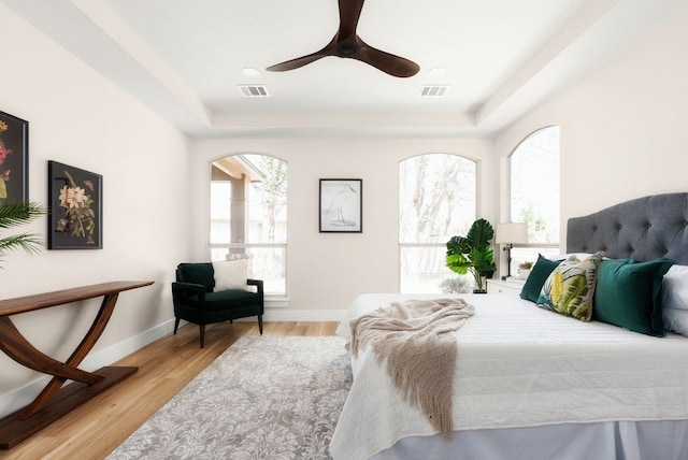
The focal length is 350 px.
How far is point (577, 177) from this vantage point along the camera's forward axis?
319 centimetres

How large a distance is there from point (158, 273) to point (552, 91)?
4569mm

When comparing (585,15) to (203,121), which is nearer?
(585,15)

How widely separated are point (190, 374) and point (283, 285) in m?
2.12

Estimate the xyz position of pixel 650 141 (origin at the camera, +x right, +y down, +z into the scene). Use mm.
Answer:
(2128, -615, 2420)

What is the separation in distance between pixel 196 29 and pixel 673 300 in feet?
11.7

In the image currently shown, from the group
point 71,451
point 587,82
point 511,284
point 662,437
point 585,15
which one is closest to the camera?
point 662,437

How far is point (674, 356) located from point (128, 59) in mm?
3934

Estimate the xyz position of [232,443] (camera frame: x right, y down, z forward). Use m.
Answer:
(-0.61, 1.17, 1.91)

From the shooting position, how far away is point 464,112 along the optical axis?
4402mm

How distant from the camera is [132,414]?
7.36 feet

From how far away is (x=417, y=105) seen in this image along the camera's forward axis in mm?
4211

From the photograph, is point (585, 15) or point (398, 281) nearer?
point (585, 15)

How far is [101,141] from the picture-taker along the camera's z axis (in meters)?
3.08

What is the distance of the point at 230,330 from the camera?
14.1 ft

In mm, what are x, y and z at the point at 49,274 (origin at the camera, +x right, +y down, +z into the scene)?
(-2127, 323, 2525)

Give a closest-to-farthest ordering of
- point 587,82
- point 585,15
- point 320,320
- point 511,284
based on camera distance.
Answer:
point 585,15
point 587,82
point 511,284
point 320,320

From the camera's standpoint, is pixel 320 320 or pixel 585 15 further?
pixel 320 320

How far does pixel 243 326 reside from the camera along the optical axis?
452 cm

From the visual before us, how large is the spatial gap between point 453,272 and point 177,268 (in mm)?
3606

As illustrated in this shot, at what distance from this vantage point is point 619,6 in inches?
85.0

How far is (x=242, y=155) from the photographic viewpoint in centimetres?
498

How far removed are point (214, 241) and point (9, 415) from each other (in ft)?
9.66
